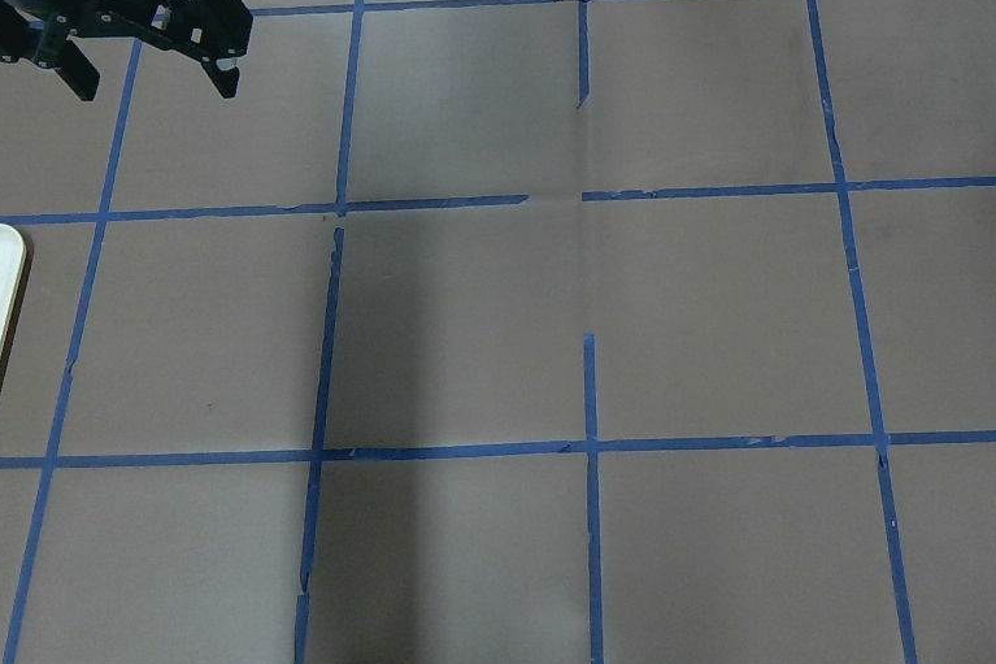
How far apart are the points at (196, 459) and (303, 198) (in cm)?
26.1
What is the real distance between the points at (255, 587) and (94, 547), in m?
0.149
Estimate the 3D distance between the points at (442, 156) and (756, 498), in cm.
43.7
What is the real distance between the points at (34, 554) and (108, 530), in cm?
6.5
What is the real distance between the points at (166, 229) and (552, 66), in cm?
42.0
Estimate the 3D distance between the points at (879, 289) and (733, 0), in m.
0.342
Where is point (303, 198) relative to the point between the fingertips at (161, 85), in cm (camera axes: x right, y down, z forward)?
-0.2, 6.8, 31.9
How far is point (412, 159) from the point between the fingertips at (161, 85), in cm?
34.8
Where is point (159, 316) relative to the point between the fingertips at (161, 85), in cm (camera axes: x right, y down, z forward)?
-12.6, 18.0, 27.8
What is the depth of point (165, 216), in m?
0.903
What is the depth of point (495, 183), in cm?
89.5
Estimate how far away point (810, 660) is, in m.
0.709
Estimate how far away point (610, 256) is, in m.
0.857
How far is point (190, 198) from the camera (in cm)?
90.8
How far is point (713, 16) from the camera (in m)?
0.958
